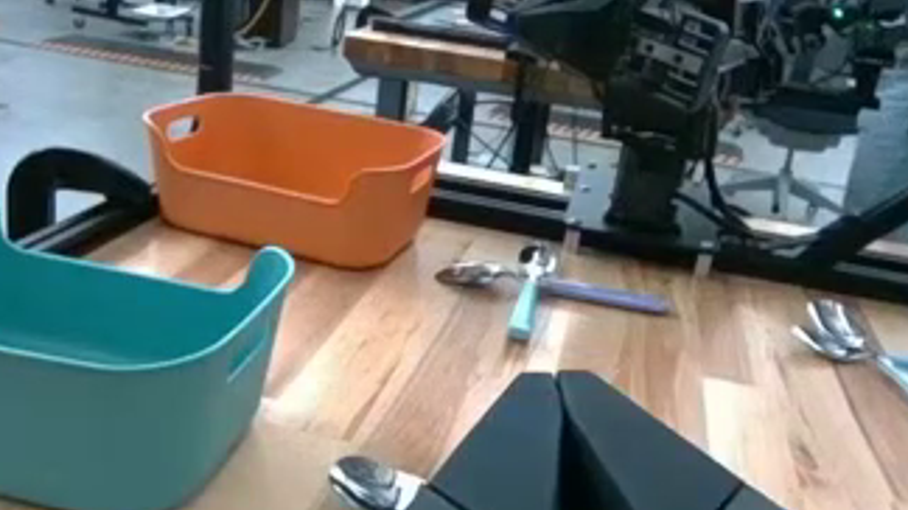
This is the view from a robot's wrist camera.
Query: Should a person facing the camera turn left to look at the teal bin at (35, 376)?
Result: no
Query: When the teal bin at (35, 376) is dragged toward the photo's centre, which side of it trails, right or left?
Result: left
